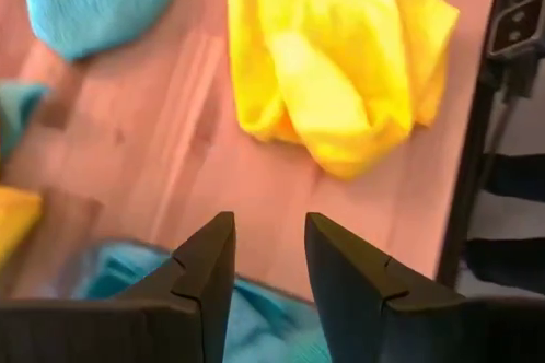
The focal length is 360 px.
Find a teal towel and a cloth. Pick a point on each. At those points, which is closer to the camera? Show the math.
Teal towel: at (275, 330), depth ≈ 24.2 cm
Cloth: at (340, 31), depth ≈ 28.4 cm
Depths: 24.2 < 28.4
Closer to the camera: teal towel
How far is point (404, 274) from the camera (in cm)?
6.7
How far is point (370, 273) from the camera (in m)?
0.067
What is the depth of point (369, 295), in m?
0.065
